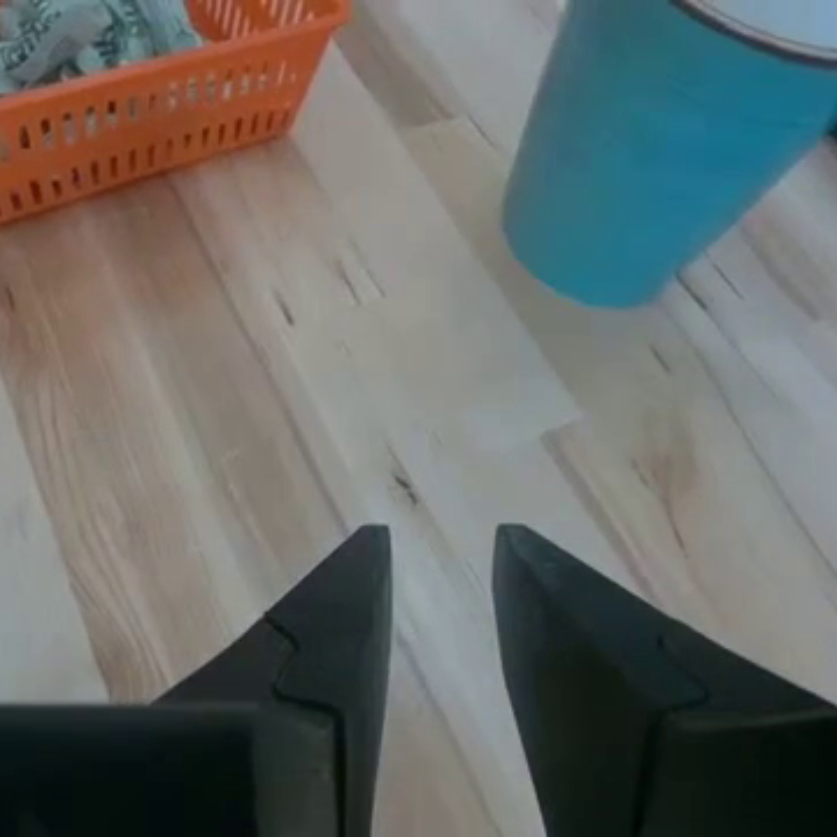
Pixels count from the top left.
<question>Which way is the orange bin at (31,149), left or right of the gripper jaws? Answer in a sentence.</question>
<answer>To line up with the orange bin at (31,149), the gripper must shift left.</answer>
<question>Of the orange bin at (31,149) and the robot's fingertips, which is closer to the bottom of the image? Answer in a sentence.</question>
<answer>The robot's fingertips are nearer the bottom of the image than the orange bin at (31,149).</answer>
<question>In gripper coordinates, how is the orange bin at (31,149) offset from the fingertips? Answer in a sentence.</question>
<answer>In the end effector's frame, the offset from the fingertips to the orange bin at (31,149) is 117 mm left, 53 mm up and 153 mm forward.</answer>
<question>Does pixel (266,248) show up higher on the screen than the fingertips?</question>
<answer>Yes.</answer>
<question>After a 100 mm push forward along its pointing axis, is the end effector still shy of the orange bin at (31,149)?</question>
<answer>Yes.</answer>
